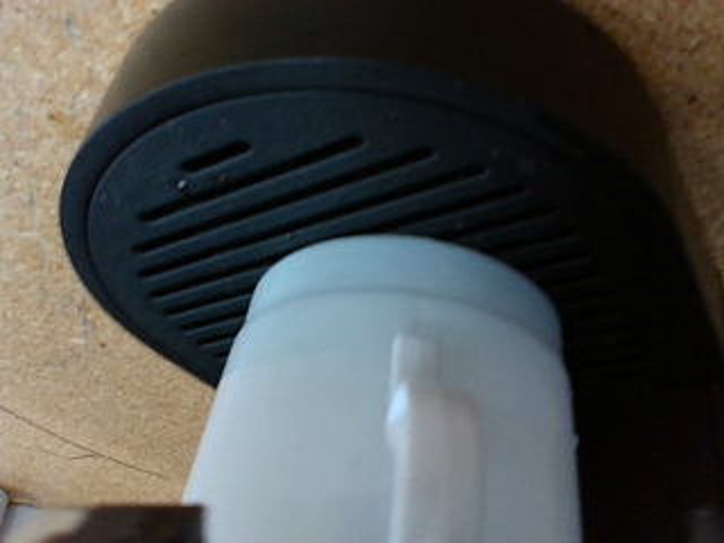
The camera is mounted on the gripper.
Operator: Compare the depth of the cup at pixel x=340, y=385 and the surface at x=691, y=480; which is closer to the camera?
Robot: cup at pixel x=340, y=385
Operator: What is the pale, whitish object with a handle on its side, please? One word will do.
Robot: Cup
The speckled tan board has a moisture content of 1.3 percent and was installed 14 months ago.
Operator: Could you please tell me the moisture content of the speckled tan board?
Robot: 1.3 percent
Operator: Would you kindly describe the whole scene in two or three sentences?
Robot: A whitish cup with a handle is in the foreground, in front of a black, rounded tray with a row of parallel slots. Behind them is a tan, speckled board surface. Dark, blurry shapes show at the bottom edge of the view.
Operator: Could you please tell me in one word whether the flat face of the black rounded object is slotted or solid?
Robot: Slotted
